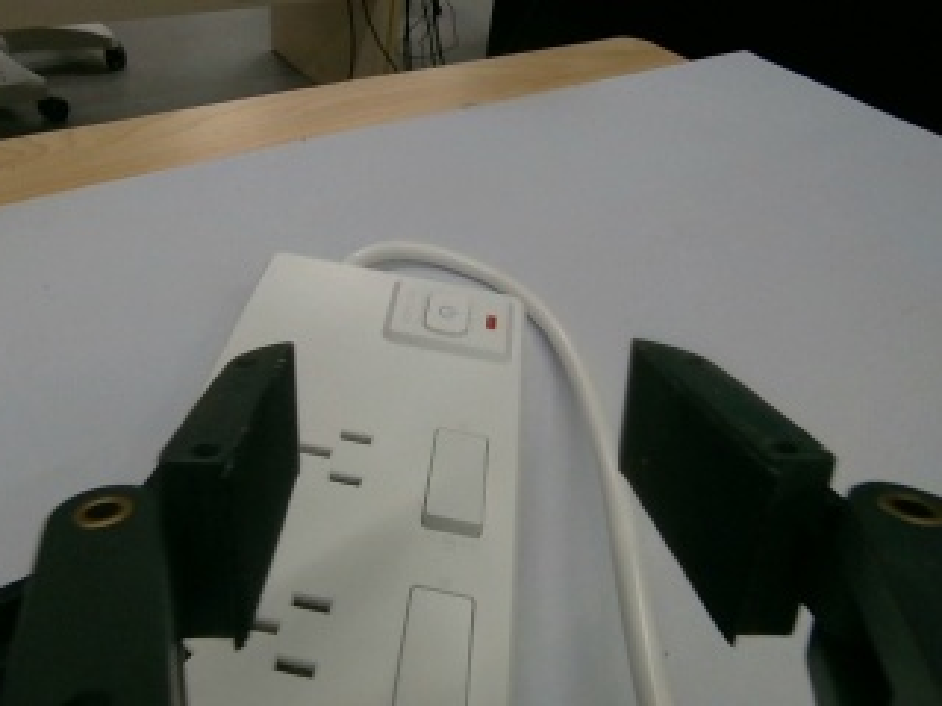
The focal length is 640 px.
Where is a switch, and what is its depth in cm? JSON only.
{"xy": [451, 513], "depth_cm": 14.9}
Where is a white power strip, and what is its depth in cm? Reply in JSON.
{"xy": [384, 619], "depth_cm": 13.0}
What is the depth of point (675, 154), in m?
0.36
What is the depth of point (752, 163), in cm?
35.9
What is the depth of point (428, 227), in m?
0.28
